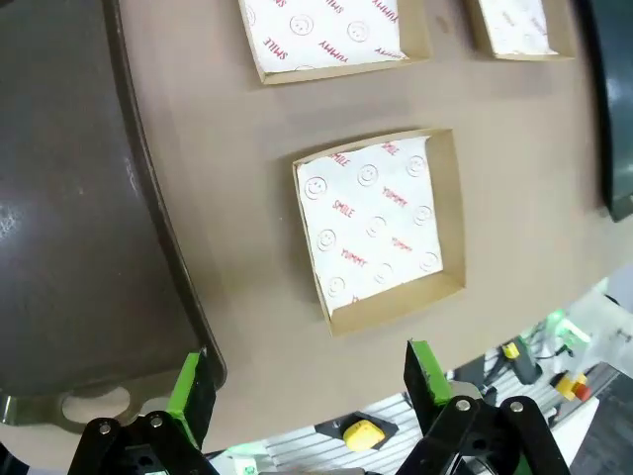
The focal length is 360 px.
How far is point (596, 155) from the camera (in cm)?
34.6
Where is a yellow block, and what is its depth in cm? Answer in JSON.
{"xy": [363, 434], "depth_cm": 52.7}
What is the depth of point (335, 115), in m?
0.26
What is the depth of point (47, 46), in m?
0.18
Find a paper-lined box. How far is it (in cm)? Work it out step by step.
Position in the image: (379, 198)
Edges: (308, 246), (462, 213)
Apparent span = √((462 − 308)² + (246 − 213)²) = 157 px
Actual span ≈ 13.3 cm
Distance = focal length × actual span ÷ apparent span = 360 × 13.3 ÷ 157 = 30.5 cm
